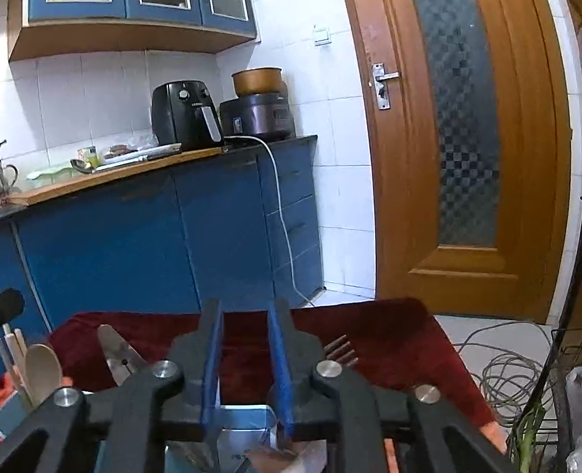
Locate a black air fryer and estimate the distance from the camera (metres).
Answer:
(183, 113), 1.072 metres

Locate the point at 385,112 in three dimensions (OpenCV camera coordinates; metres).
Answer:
(0.371, -0.463, 1.147)

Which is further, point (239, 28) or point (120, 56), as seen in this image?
point (239, 28)

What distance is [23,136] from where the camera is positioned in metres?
0.833

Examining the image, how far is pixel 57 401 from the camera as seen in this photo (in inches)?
2.26

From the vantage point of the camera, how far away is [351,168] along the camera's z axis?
4.624 ft

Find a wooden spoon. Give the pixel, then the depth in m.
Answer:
(43, 368), 0.179 m

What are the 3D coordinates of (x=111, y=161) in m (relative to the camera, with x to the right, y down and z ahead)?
(-0.555, -0.236, 0.890)

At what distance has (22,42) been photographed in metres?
0.632

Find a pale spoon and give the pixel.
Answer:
(295, 467)

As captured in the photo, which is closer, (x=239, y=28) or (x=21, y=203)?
(x=21, y=203)

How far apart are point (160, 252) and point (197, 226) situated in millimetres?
152

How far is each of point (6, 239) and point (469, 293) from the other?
1.541 meters

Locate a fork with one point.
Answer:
(340, 350)

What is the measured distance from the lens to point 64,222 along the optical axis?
2.014 ft

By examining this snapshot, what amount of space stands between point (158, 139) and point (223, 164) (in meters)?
0.335

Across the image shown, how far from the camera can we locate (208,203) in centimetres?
99.1

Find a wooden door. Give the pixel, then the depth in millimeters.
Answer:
[444, 94], 1029 millimeters

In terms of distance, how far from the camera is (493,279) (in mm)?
1141

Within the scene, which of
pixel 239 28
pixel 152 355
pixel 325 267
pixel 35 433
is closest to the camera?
pixel 35 433

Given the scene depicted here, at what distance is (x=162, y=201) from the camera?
845mm

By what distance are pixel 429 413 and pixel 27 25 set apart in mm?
1125
